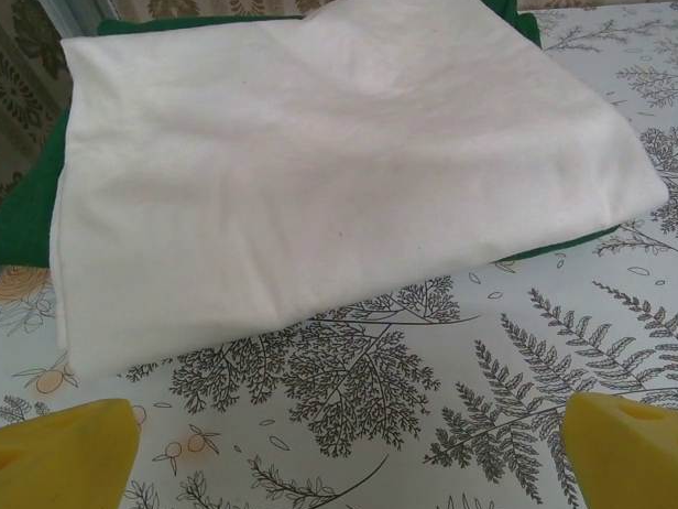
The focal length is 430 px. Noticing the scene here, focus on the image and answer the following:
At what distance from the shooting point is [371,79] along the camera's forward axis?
230 mm

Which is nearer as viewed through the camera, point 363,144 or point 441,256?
point 441,256

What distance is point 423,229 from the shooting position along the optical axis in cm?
16.8

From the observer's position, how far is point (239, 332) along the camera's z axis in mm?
180

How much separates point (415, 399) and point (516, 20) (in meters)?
0.263

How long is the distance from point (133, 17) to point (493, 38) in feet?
1.158

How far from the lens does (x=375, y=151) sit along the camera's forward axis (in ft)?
0.608

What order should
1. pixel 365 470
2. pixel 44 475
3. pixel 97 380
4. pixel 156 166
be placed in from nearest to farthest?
1. pixel 44 475
2. pixel 365 470
3. pixel 97 380
4. pixel 156 166

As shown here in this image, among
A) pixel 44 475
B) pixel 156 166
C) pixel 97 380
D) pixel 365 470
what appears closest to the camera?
pixel 44 475

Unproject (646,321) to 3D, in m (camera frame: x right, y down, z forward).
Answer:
(0.131, 0.028, 0.180)

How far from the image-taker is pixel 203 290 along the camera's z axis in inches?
7.04

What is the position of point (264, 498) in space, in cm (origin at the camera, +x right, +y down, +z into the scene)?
(-2.7, 8.9, 15.4)

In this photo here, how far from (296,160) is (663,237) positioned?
0.179 m

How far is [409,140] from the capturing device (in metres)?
0.184

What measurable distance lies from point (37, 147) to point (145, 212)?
237 mm

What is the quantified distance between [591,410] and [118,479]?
9.7 centimetres

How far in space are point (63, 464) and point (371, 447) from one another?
113 mm

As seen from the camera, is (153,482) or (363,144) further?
(363,144)

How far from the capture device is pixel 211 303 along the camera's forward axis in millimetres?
178

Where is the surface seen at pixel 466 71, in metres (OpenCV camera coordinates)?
(0.063, -0.091, 0.212)

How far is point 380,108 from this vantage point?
0.689ft

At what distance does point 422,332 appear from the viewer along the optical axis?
187mm

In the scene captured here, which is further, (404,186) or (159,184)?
(159,184)
